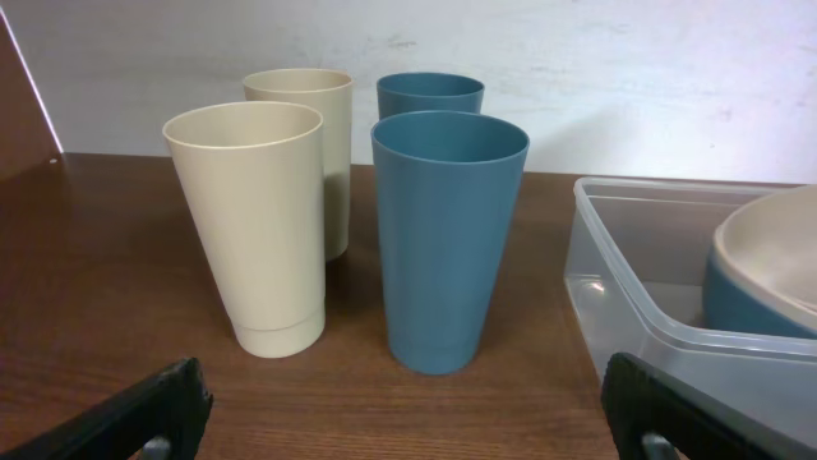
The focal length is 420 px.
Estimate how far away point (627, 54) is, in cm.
53.3
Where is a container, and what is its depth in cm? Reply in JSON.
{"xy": [647, 221], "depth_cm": 36.2}
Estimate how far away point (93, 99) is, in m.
0.598
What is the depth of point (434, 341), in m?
0.278
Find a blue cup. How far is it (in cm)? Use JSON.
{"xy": [432, 289], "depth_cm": 25.0}
